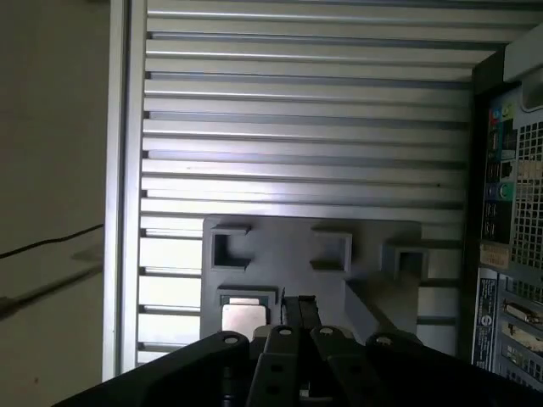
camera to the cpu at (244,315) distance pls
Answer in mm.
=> 321 millimeters
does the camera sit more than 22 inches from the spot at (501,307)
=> No
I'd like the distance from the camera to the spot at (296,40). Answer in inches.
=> 13 inches
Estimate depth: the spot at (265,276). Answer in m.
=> 0.33 meters
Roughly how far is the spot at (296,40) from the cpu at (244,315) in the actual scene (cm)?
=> 28 centimeters
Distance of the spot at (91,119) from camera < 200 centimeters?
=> Yes
